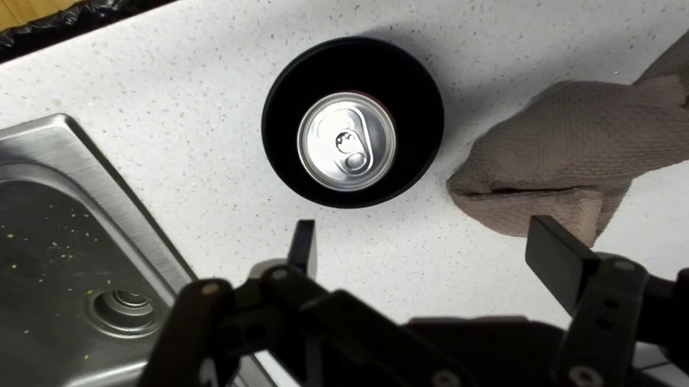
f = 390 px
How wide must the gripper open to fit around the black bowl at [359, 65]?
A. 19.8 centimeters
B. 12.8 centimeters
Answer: B.
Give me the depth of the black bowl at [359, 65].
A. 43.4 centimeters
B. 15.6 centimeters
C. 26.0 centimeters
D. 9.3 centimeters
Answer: C.
